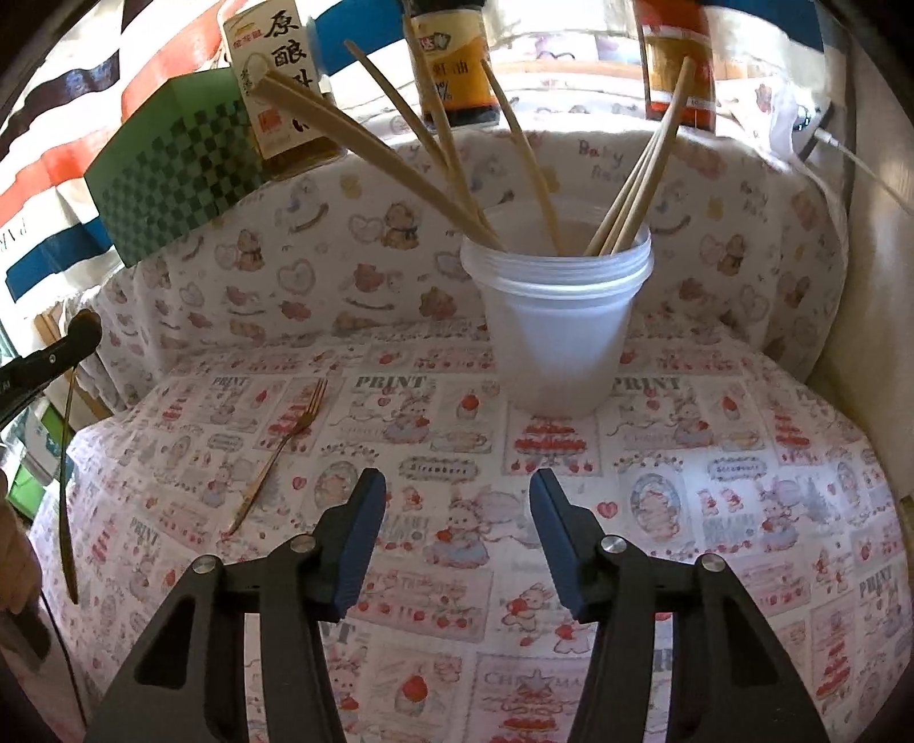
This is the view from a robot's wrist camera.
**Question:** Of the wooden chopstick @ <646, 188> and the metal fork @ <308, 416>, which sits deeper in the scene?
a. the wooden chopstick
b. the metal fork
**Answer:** b

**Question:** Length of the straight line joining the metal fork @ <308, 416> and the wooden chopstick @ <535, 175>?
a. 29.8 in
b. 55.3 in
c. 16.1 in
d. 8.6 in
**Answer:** d

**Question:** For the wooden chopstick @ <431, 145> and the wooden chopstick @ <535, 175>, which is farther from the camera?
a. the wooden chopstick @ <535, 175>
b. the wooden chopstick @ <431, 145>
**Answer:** a

